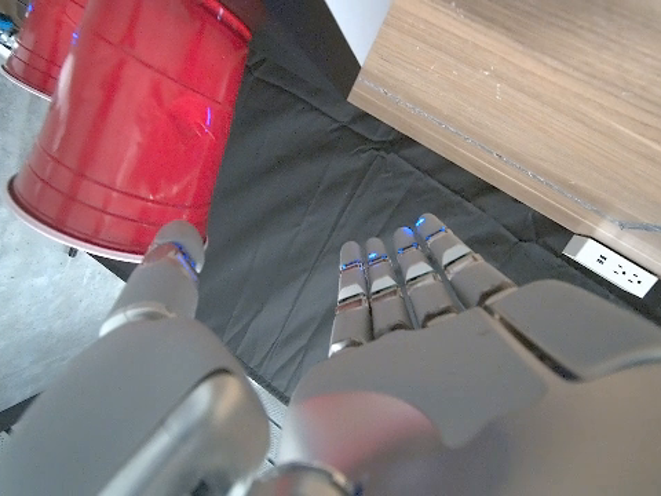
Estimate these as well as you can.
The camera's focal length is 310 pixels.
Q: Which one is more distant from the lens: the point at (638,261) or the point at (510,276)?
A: The point at (510,276).
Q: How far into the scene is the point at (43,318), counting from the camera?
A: Approximately 47.5 inches.
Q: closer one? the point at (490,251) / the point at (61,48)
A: The point at (61,48).
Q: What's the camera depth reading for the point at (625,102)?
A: Approximately 7.0 inches.
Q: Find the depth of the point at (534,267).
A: Approximately 27.9 inches.
